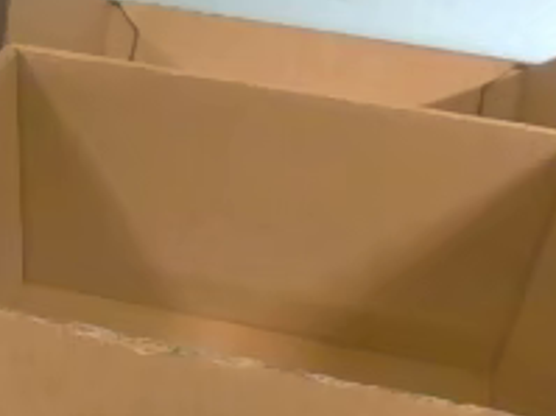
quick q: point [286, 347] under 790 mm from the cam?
Yes
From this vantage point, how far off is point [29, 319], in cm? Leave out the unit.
19.3
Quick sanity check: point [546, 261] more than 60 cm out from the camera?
No
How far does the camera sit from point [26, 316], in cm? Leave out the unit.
19.3
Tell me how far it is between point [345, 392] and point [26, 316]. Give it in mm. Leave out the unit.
70
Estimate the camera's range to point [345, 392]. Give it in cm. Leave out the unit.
19.1
